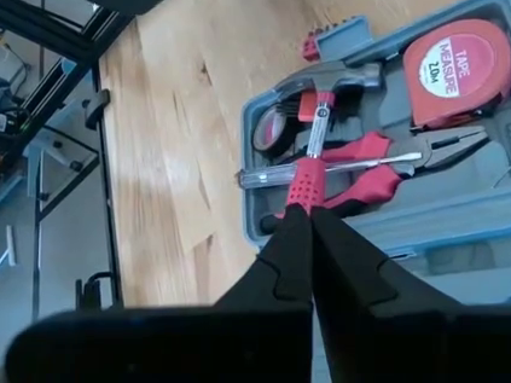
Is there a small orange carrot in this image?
no
